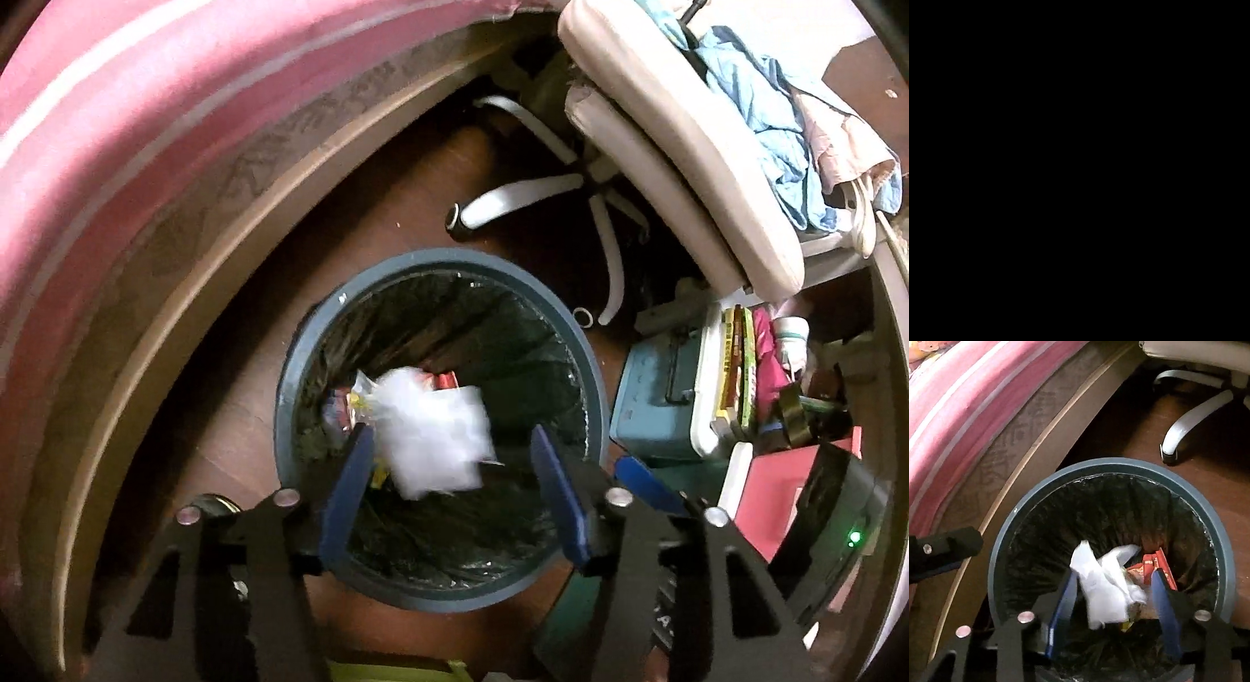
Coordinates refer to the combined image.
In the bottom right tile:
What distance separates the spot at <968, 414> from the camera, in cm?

27.1 cm

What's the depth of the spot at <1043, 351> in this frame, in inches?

12.4 in

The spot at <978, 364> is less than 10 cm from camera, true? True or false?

False

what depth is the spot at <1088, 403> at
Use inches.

18.0 in

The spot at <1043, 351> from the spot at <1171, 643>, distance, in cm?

43.7 cm

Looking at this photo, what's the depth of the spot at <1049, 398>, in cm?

38.5 cm

